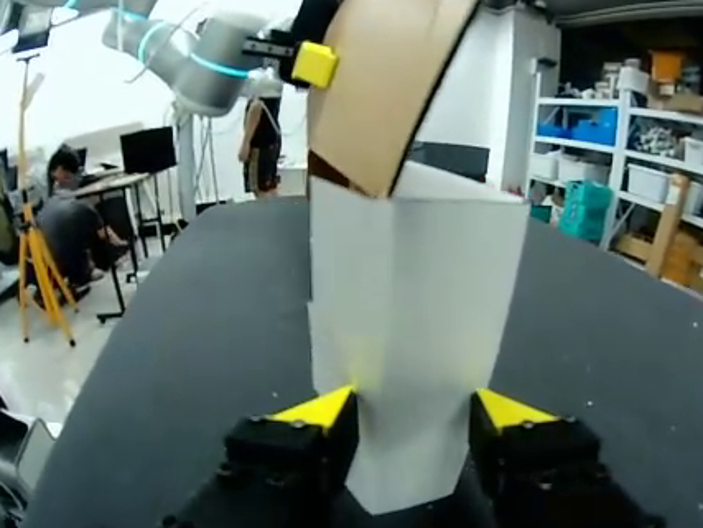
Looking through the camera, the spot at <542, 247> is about 49.8 cm away.
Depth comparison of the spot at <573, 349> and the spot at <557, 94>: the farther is the spot at <557, 94>.
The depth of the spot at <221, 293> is 33.2 cm.
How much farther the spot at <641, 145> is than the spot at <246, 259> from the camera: 139.3 cm.
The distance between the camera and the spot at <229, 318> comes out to 28.8 cm.
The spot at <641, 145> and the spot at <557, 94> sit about 144.2 cm from each other.
